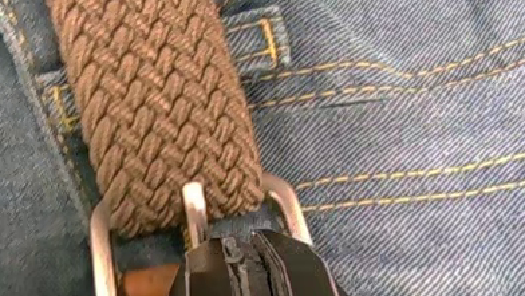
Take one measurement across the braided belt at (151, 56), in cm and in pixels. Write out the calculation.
True size ~ 3.0 cm
Edges: (70, 79), (223, 37)
Apparent size = sqrt((223 - 70)**2 + (79 - 37)**2) = 159 px
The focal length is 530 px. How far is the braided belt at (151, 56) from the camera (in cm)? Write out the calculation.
Depth = focal length * true size / apparent size = 530 * 3.0 / 159 = 10.0 cm
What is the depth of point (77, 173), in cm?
11.1
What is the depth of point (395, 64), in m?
0.13
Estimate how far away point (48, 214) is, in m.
0.11
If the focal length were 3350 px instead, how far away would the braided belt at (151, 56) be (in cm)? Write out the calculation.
Depth = focal length * true size / apparent size = 3350 * 3.0 / 159 = 63.2 cm
